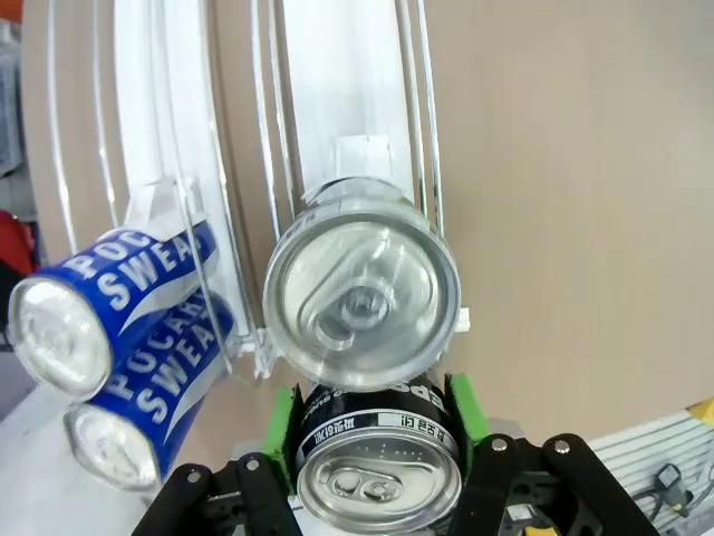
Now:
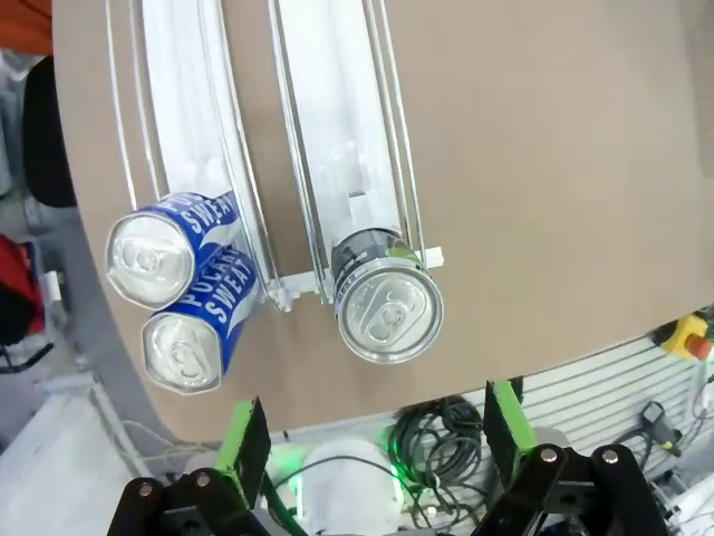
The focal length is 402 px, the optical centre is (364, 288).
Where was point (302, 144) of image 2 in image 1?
[299, 168]
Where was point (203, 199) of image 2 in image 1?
[150, 243]
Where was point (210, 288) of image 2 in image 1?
[152, 364]
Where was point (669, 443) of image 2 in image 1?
[679, 505]
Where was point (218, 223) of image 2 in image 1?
[165, 280]
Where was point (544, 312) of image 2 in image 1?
[577, 389]
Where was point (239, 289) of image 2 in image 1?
[196, 359]
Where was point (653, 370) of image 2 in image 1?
[675, 432]
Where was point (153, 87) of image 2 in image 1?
[123, 84]
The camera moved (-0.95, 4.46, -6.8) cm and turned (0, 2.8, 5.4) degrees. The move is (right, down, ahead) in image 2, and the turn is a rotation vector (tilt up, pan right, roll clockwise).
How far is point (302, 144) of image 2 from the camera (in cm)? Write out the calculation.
Match in image 1: (299, 168)
Lens distortion: too large to triangulate
Depth ≈ 30.2 cm
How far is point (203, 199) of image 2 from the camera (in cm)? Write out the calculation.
Match in image 1: (150, 243)
Lens distortion: too large to triangulate
Depth ≈ 23.3 cm
